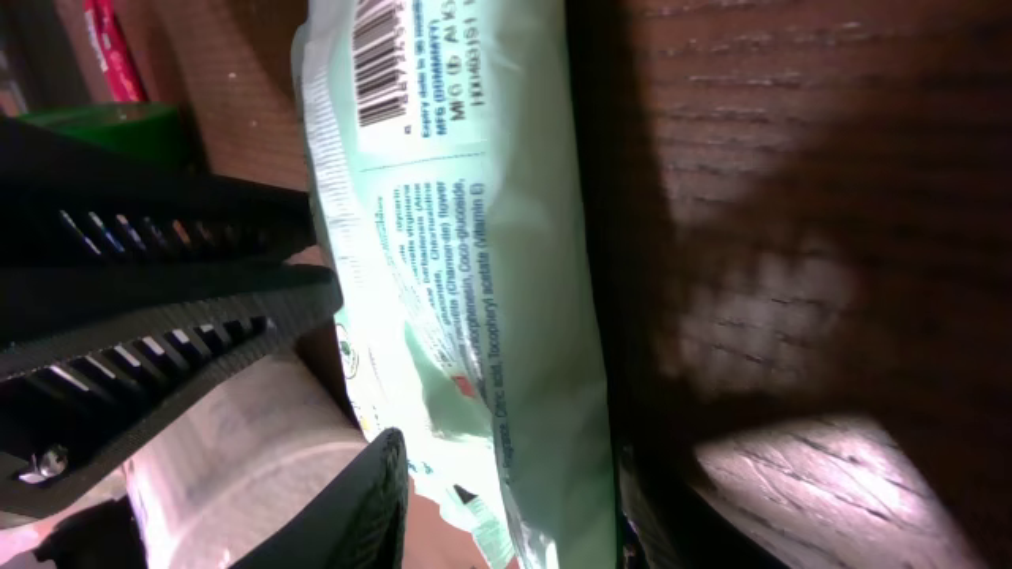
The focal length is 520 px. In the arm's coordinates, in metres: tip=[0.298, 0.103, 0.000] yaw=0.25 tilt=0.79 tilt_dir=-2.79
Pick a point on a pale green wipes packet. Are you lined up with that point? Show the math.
Pale green wipes packet: at (434, 89)
Spot straight below the gripper: (500, 470)
Offset right in the image ≈ -0.009 m
Offset up in the image ≈ 0.066 m
Image right, in the arm's axes = (cos(yaw), sin(yaw)) = (cos(0.25), sin(0.25)) = (0.969, 0.247)
Image up, in the arm's axes = (-sin(yaw), cos(yaw)) = (-0.247, 0.969)
Move = offset right × image right + offset up × image up = -0.009 × (0.969, 0.247) + 0.066 × (-0.247, 0.969) = (-0.025, 0.062) m
Goal = tip + move = (0.298, 0.103) + (-0.025, 0.062) = (0.273, 0.165) m
Length of the move = √((-0.025)² + 0.062²) = 0.067 m
Lined up (within 0.02 m)? 0.067 ≥ 0.02, so no
